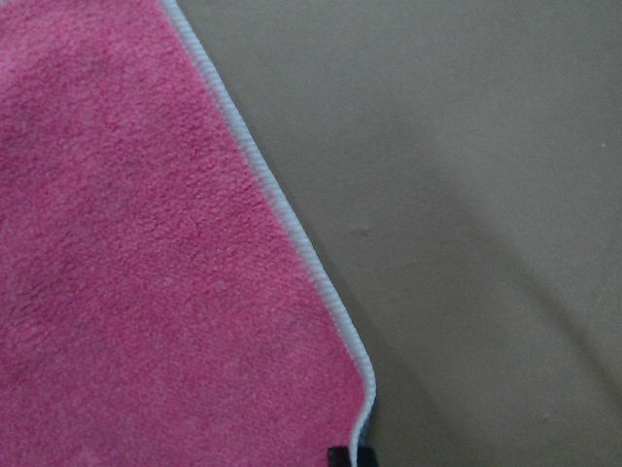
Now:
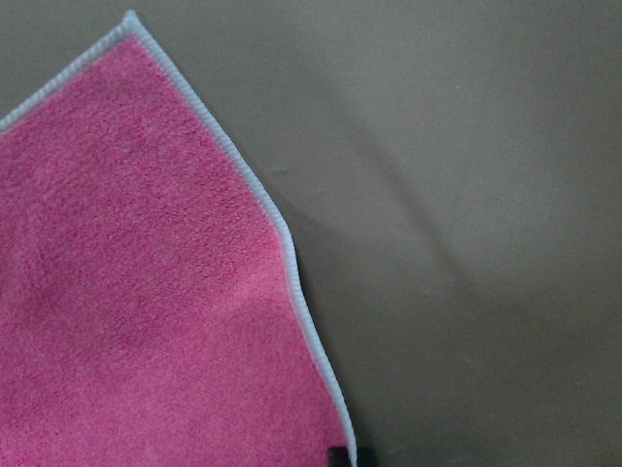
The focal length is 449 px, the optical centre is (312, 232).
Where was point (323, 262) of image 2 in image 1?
[405, 359]
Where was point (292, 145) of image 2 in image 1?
[379, 199]
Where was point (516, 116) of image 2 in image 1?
out of view
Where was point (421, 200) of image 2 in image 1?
[547, 289]
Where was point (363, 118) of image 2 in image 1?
[477, 173]
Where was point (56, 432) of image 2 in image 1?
out of view
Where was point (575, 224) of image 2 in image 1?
out of view
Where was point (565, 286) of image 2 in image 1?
out of view
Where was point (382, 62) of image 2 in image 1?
[506, 107]
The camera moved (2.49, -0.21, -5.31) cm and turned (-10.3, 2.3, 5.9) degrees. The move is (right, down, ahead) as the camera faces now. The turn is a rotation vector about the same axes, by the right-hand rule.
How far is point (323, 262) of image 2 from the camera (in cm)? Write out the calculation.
In image 1: (405, 359)
Lens distortion: small
With the camera's turn undone = (405, 359) rotated by (10.3, -2.3, -5.9) degrees = (392, 266)
Parallax in x = 392 − 323 = 69 px
Pixels from centre = 392 − 312 = 80 px
Depth = (focal length × move right − pixels from centre × move ahead) / parallax = (449 × 2.49 − 80 × (-5.31)) / 69 = (1118.01 − (-424.8)) / 69 = 1542.81 / 69 = 22.4 cm
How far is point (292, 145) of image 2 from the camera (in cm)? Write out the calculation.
In image 1: (379, 199)
Lens distortion: small
With the camera's turn undone = (379, 199) rotated by (10.3, -2.3, -5.9) degrees = (354, 110)
Parallax in x = 354 − 292 = 62 px
Pixels from centre = 354 − 312 = 42 px
Depth = (focal length × move right − pixels from centre × move ahead) / parallax = (449 × 2.49 − 42 × (-5.31)) / 62 = (1118.01 − (-223.02)) / 62 = 1341.03 / 62 = 21.6 cm
